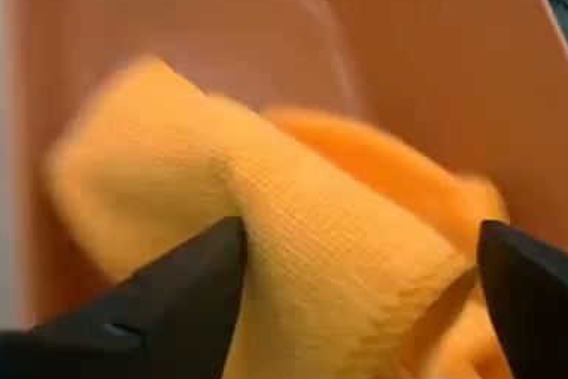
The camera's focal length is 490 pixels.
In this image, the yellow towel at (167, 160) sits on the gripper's left.
